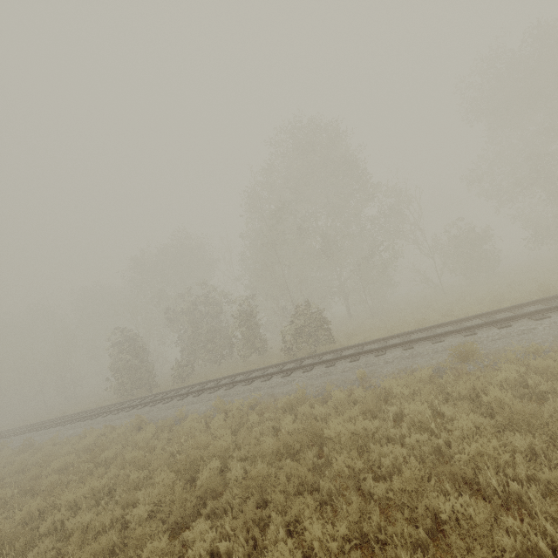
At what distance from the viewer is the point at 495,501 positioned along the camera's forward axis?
349 cm

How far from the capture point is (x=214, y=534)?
464 cm

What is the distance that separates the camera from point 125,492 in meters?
7.02

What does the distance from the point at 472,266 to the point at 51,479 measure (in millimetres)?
29993

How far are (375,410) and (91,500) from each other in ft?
24.9

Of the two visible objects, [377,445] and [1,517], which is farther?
[1,517]

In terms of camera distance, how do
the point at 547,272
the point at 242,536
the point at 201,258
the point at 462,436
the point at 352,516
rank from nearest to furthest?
the point at 352,516 → the point at 242,536 → the point at 462,436 → the point at 547,272 → the point at 201,258

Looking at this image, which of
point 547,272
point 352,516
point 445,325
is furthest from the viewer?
point 547,272

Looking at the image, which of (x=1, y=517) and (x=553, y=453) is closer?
(x=553, y=453)

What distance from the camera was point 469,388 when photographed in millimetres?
6125

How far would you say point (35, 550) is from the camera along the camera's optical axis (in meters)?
5.64

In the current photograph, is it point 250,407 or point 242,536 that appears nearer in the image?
point 242,536

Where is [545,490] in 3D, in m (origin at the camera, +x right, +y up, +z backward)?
(3.44, -2.73, -3.60)

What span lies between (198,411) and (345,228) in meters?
21.0

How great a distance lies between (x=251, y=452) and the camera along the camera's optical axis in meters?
6.80

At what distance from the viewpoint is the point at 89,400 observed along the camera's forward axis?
96.8 ft

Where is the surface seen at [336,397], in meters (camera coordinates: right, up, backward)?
(1.66, -3.43, -8.10)

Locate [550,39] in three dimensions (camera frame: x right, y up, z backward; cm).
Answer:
(1991, 1754, -2045)

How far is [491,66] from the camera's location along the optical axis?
22.5 m

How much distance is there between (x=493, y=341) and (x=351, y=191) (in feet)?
55.0

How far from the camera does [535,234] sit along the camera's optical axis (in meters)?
23.2
